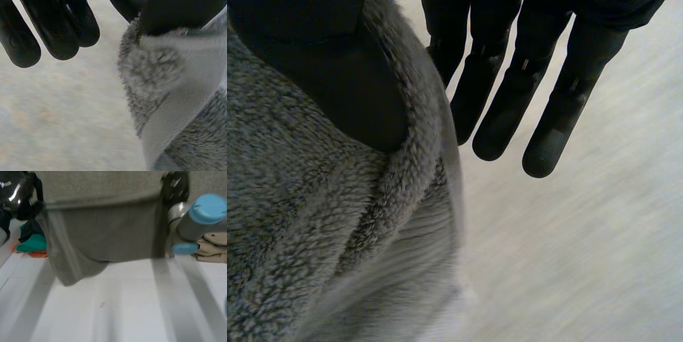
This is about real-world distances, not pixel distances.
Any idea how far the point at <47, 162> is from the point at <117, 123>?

208 millimetres

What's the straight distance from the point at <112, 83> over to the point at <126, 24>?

183 millimetres

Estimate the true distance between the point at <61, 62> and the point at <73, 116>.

150 millimetres

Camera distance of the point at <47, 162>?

636 millimetres

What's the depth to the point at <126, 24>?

740 millimetres

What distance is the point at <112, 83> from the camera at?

703 millimetres

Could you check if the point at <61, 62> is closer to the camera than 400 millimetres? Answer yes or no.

No

